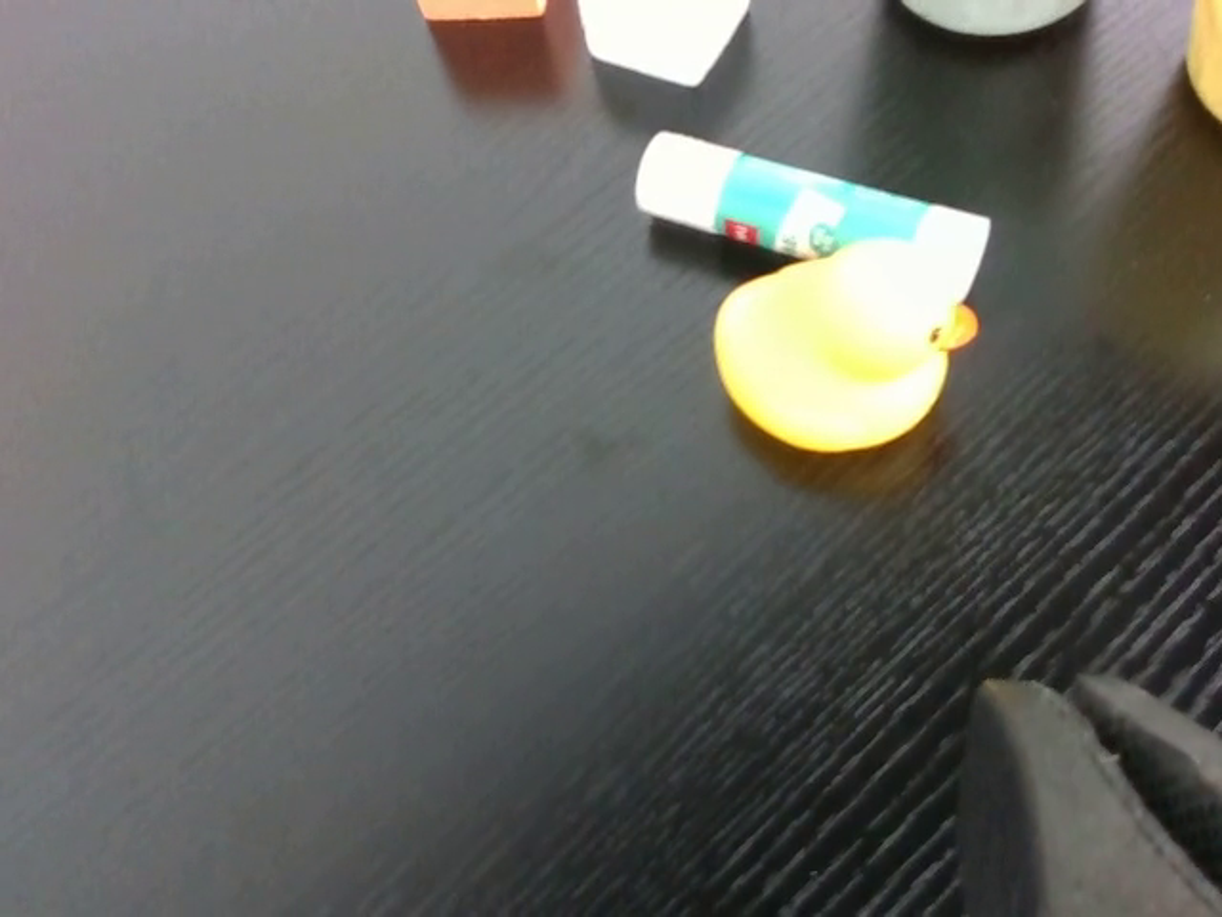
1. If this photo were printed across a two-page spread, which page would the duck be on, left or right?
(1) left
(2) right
2
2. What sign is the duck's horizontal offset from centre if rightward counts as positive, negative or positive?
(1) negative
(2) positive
2
